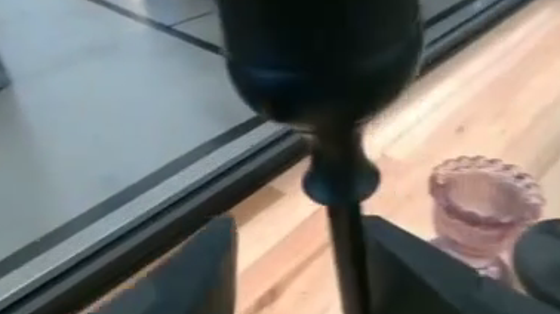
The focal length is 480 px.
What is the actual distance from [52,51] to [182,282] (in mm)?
2796

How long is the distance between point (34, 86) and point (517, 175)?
7.973ft

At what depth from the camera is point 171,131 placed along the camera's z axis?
189.0 centimetres

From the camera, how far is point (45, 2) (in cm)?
310.6

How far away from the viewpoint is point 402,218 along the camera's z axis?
29.2 centimetres

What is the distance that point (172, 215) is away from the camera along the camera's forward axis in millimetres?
281

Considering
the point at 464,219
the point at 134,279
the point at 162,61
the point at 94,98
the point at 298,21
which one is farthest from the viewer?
the point at 162,61

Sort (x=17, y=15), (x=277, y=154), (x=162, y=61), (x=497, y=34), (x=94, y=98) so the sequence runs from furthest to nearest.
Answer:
(x=17, y=15), (x=162, y=61), (x=94, y=98), (x=497, y=34), (x=277, y=154)

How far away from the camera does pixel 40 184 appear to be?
166.3 centimetres

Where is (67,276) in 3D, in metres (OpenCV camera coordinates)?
(-0.113, 0.063, 0.248)

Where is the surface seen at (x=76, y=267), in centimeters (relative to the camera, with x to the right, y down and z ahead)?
(-11.0, 5.9, 25.2)

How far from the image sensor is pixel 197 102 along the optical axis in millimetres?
2053

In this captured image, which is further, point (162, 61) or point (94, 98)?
point (162, 61)

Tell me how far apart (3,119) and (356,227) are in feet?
7.49

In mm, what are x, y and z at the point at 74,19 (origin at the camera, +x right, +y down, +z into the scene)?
(-1261, -841, 2871)

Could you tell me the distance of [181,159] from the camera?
173.0 cm

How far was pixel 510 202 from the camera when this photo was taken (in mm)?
179

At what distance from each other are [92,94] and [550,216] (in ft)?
7.04

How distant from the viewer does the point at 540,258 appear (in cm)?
25.6

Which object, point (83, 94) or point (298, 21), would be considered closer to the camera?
point (298, 21)

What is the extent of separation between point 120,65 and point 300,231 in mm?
2294

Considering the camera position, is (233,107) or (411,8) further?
(233,107)

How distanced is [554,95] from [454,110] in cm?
8.7
